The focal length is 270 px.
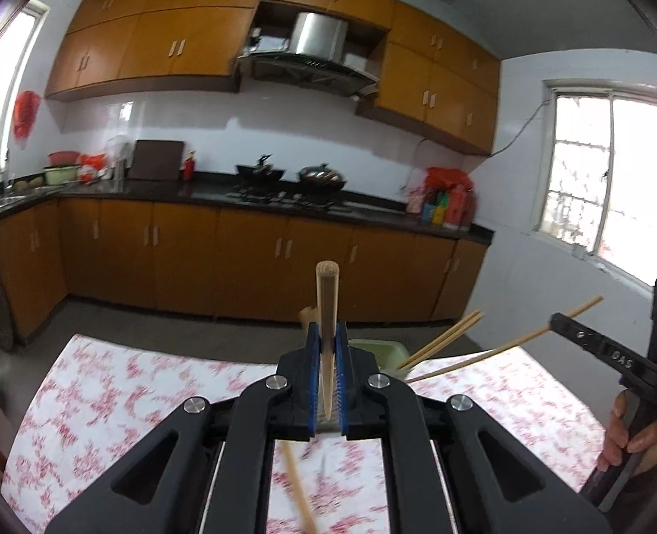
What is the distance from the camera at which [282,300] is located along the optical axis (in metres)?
1.564

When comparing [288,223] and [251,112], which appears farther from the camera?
[251,112]

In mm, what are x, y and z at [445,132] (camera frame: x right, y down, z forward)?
(847, -973, 1618)

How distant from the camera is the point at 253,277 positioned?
1.463 m

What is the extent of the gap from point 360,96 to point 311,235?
113.9 cm

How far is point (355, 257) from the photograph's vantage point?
5.173 ft

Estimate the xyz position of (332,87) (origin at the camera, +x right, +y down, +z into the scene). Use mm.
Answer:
(26, -1249, 1550)

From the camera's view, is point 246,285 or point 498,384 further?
point 246,285

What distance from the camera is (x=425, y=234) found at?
64.53 inches

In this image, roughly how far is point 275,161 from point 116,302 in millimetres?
1462

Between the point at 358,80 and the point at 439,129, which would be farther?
the point at 439,129

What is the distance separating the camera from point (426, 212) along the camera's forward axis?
2.026 m

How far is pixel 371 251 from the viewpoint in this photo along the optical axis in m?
1.588

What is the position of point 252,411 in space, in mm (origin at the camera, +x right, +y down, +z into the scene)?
(-20, 39, 62)

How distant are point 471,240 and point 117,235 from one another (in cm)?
233.7

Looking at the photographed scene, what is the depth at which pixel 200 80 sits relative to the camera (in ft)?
3.925

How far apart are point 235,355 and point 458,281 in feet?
5.353

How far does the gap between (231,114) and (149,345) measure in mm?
1584

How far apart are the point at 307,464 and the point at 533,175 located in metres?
2.088

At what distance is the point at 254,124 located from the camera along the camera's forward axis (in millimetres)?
1629

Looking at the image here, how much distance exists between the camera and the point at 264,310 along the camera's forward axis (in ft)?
5.123
